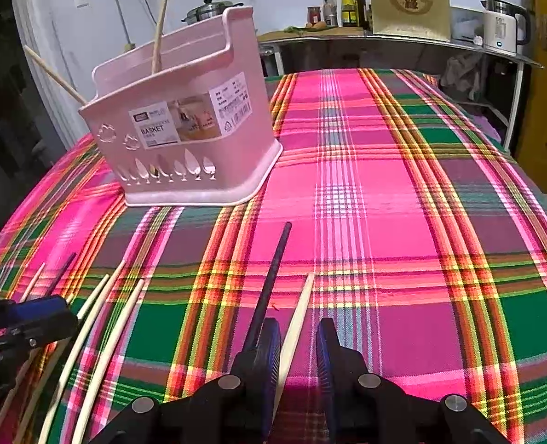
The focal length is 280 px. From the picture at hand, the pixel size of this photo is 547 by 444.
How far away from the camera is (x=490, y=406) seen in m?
0.075

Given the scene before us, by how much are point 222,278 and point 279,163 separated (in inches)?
4.76

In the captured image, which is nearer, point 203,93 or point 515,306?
point 515,306

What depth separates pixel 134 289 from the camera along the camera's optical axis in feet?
0.546

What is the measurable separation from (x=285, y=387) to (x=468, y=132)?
28.7cm

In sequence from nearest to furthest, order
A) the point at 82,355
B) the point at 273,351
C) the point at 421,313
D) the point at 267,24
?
the point at 273,351
the point at 421,313
the point at 82,355
the point at 267,24

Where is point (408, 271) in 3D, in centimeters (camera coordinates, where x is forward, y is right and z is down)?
(13.7, 7.2, 2.5)

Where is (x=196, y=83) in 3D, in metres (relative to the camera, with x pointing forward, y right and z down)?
(0.152, -0.047, -0.084)

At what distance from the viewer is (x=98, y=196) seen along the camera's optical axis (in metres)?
0.293

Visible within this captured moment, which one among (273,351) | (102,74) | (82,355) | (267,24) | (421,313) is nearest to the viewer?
(273,351)

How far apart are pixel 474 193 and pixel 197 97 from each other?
0.199 meters

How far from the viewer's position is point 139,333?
14.4 cm

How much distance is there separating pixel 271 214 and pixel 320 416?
13.1 cm

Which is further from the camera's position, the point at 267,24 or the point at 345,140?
the point at 267,24

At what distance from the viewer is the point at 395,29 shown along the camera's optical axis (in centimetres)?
80.5

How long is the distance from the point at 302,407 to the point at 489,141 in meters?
0.286

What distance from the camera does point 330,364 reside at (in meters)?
0.082

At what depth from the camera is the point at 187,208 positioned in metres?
0.222

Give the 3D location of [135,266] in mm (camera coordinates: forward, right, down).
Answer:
(186, -101, 30)

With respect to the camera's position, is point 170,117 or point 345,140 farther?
point 345,140

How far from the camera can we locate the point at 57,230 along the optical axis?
265mm

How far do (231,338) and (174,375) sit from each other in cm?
3.6

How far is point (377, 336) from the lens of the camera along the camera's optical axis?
0.380 ft
